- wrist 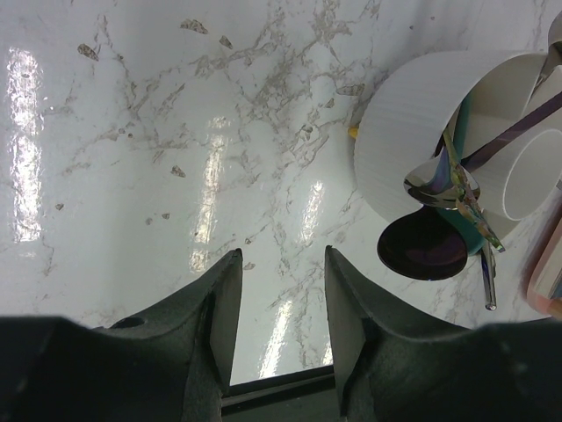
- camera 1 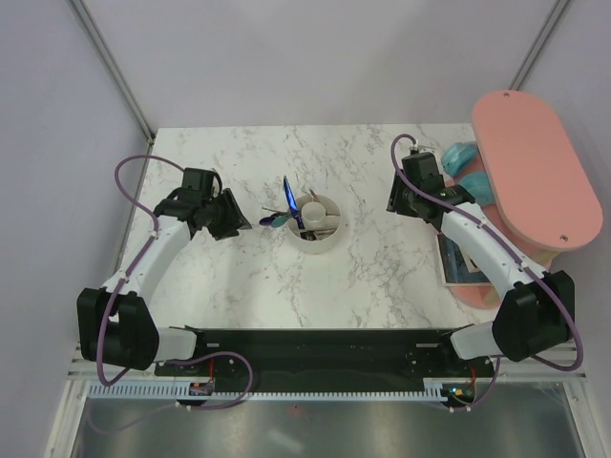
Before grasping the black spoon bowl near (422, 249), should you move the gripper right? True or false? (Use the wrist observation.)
true
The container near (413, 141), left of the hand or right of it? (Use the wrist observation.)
right
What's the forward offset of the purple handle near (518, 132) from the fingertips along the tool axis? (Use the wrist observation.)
roughly 6.5 cm
